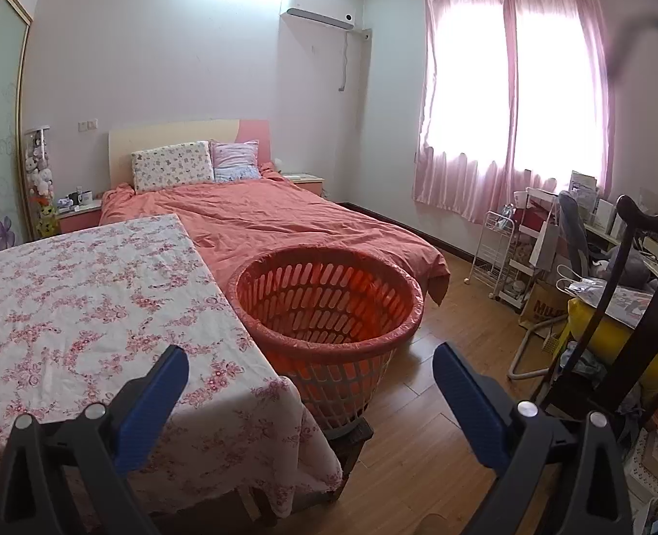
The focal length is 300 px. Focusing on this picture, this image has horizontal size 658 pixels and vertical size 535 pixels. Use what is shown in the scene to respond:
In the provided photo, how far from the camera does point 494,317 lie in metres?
1.700

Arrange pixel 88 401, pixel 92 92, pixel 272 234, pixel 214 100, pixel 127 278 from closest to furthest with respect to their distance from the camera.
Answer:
pixel 88 401 → pixel 127 278 → pixel 272 234 → pixel 92 92 → pixel 214 100

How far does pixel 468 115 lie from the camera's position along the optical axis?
2.102 m

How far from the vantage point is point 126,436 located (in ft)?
0.184

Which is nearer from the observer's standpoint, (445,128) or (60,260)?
(60,260)

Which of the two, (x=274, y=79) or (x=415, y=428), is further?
(x=274, y=79)

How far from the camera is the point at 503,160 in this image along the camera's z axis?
1.960 metres

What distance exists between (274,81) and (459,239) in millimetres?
2334

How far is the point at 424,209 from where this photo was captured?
2.768 meters

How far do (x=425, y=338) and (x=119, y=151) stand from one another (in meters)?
2.602

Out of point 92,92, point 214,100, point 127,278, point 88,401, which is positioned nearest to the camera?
point 88,401

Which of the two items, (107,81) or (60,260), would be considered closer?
(60,260)

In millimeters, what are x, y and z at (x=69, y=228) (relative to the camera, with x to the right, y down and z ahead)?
(-1946, -298, 1595)

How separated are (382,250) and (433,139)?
6.009 ft

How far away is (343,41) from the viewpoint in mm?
2691

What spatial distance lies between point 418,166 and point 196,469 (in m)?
2.858

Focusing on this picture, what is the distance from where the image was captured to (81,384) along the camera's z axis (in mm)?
185

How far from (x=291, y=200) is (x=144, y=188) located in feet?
3.871

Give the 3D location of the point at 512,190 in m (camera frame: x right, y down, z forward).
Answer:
(1.418, -0.584, 1.924)

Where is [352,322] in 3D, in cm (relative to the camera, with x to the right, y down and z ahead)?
(4.6, 10.6, 57.1)

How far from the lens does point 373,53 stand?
2.728m

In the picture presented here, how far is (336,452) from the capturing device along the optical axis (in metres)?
0.463

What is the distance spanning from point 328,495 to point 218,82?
2.973 m
